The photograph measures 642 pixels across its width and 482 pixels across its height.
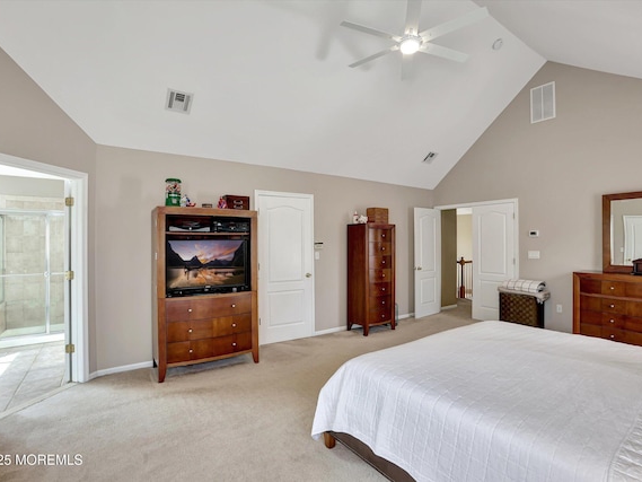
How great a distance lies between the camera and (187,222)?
3.77m

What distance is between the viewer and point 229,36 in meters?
3.10

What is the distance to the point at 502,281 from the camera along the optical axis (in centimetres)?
551

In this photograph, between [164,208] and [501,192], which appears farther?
[501,192]

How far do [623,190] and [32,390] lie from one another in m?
7.01

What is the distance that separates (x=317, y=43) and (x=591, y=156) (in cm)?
396

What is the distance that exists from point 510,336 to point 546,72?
4373 millimetres

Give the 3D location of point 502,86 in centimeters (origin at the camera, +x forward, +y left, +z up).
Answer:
(496, -271, 230)

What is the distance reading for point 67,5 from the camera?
8.62 feet

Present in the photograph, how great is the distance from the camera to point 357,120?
14.8 feet

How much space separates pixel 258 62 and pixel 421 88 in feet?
7.12

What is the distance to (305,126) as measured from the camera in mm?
4328

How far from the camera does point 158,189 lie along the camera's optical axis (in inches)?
155

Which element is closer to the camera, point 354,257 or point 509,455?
point 509,455

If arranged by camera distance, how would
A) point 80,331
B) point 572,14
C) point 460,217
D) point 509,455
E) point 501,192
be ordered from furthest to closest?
point 460,217 > point 501,192 > point 80,331 > point 572,14 > point 509,455

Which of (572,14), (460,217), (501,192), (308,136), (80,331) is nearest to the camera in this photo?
(572,14)

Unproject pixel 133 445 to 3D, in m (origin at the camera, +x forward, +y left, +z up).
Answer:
(2.38, 1.29, -1.41)

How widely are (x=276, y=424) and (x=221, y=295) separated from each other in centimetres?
160

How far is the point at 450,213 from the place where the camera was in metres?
7.14

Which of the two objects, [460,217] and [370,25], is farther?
[460,217]

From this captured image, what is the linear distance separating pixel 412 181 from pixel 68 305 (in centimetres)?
527

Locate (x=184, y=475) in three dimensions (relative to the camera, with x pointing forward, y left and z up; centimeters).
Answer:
(206, 82, -141)

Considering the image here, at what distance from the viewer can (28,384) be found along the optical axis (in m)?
3.46
